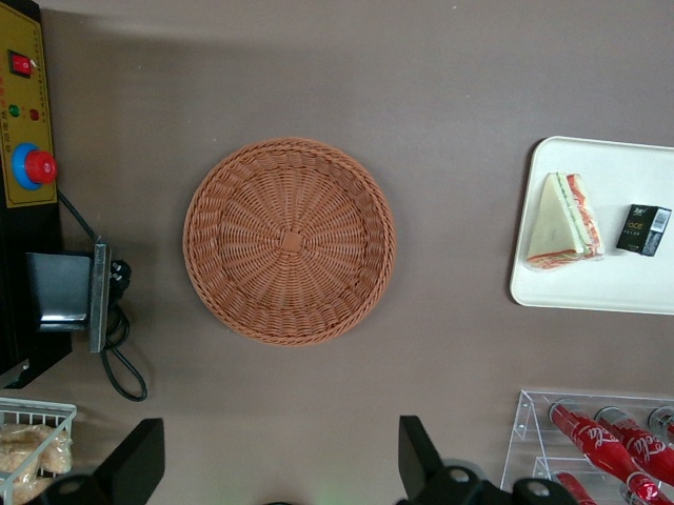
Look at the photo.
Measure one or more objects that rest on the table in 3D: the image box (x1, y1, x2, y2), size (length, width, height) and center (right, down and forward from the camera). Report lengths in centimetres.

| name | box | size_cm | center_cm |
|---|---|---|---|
| round wicker basket | [183, 138, 396, 346] | [28.4, 28.3, 5.9] | [-6.6, -1.3, 59.3] |

